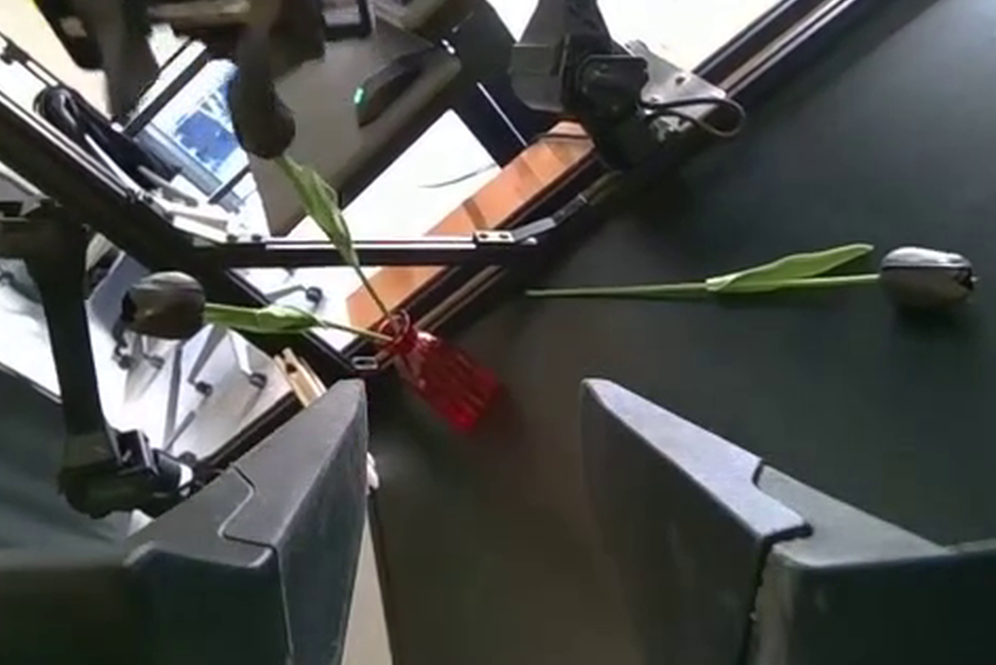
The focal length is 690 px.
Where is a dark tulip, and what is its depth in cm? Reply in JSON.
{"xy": [927, 279], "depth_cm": 39.2}
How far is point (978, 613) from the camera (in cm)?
4.0
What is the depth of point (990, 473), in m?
0.339
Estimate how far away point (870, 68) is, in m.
0.545
